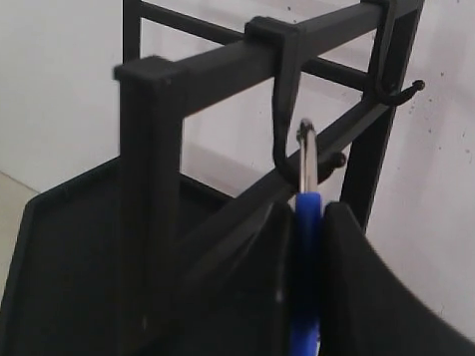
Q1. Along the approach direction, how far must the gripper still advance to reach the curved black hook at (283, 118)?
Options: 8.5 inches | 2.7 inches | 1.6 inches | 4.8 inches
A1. 1.6 inches

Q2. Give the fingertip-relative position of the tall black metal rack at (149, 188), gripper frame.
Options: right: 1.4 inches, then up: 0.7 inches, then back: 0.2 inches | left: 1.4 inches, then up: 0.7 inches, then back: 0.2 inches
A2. left: 1.4 inches, then up: 0.7 inches, then back: 0.2 inches

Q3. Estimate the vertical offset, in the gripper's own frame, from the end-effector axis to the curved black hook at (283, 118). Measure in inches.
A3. Up: 0.6 inches

